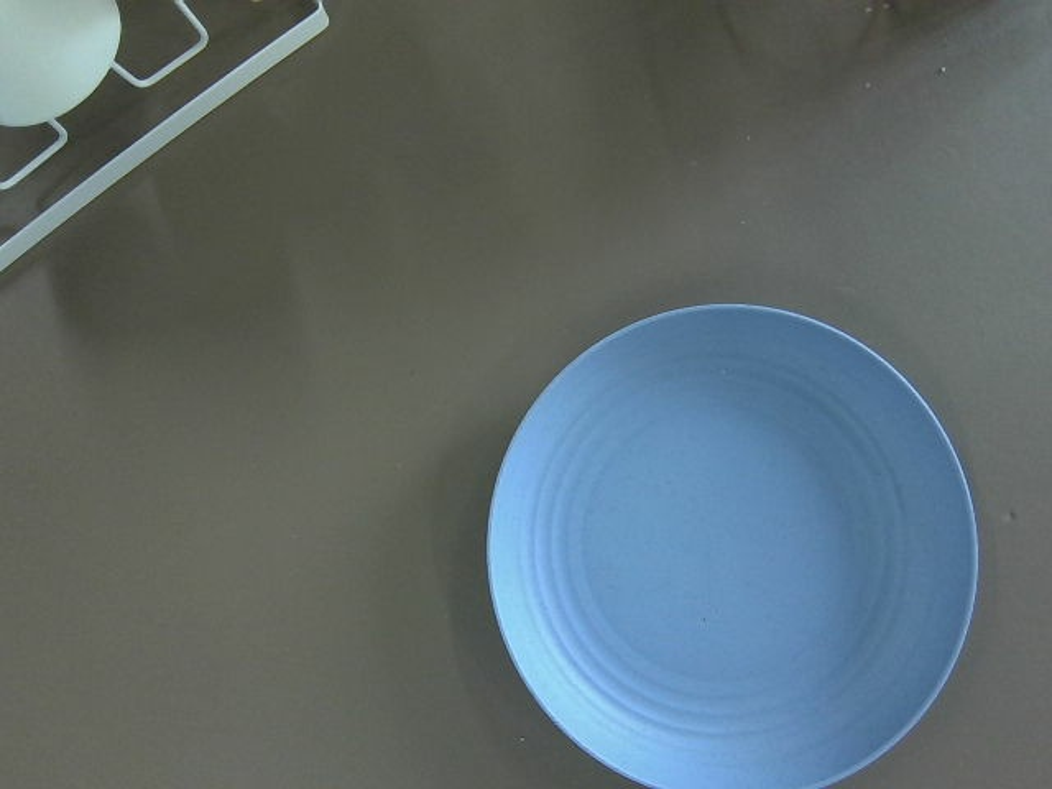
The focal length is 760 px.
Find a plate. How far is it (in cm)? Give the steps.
Position in the image: (732, 546)
Edges: (489, 547), (977, 547)
Span in pixels = 977 - 489 = 488 px
Physical span: about 22.6 cm
Distance from the camera = focal length * physical span / span in pixels = 760 * 22.6 / 488 = 35.2 cm
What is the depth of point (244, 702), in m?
0.369
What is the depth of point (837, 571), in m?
0.374
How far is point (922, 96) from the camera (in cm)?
39.7
